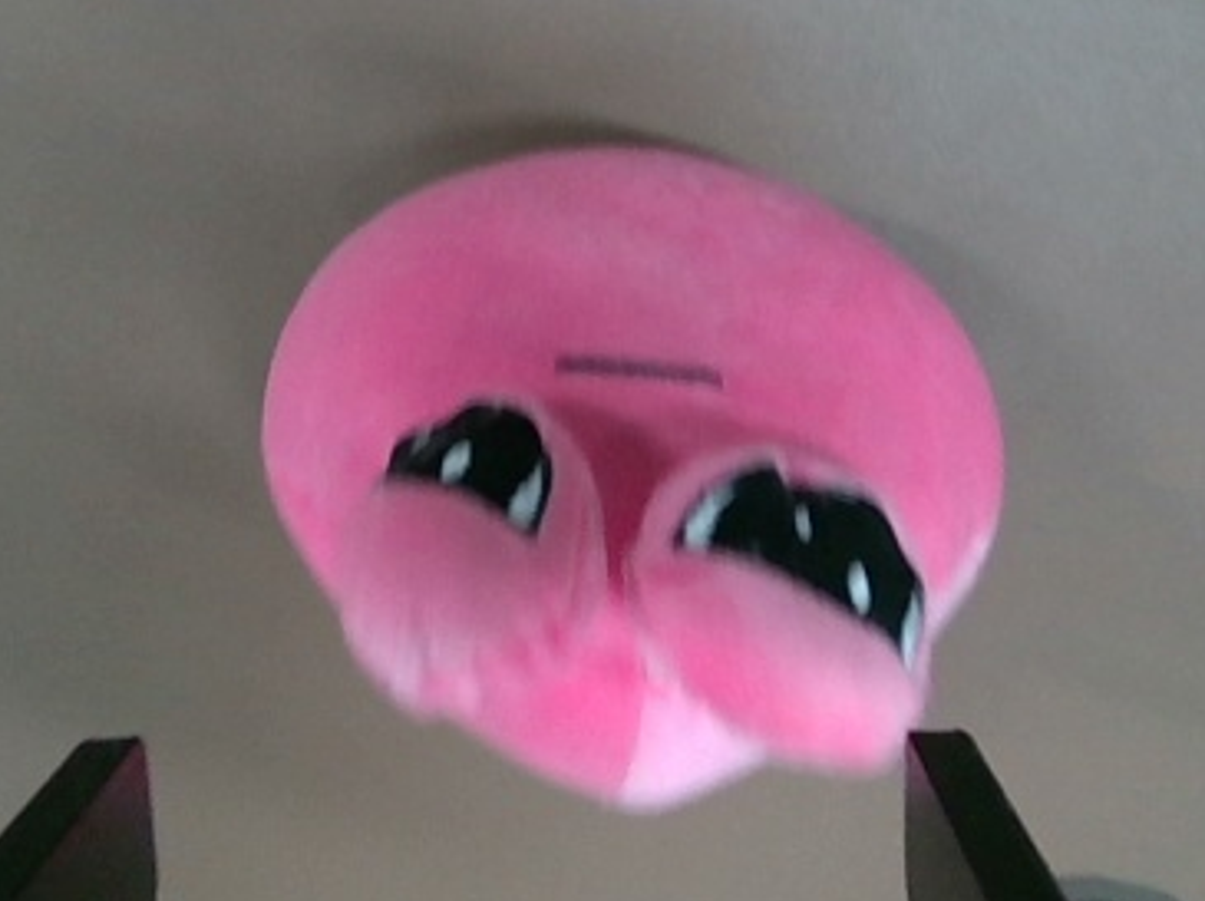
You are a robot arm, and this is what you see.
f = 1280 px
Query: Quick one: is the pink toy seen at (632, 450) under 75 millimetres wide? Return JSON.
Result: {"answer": false}
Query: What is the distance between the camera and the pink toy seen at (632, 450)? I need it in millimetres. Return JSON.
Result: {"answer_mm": 246}
